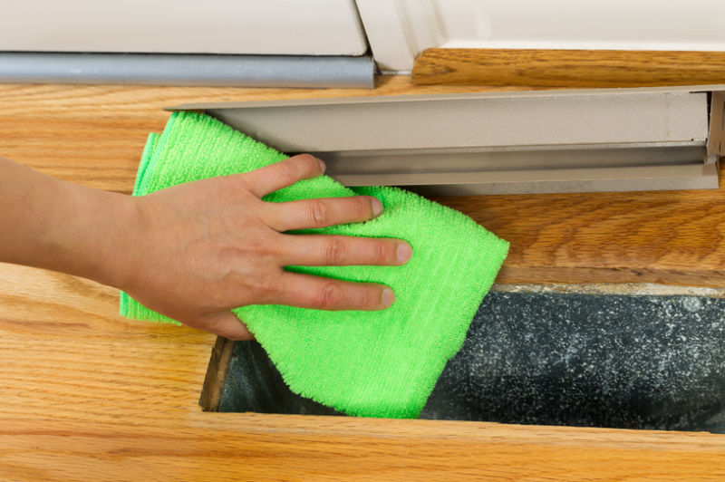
* **the green microfiber cloth range from camera:** 0.632 m
* **camera proximity the spot at 481,363 vs the spot at 296,320:** the spot at 296,320
* **lens-to-spot at 362,303 distance:** 0.612 m
* **depth to the spot at 700,15:** 0.570 m
* **3D dist the spot at 362,303 to the green microfiber cloth at 346,338:** 0.032 m
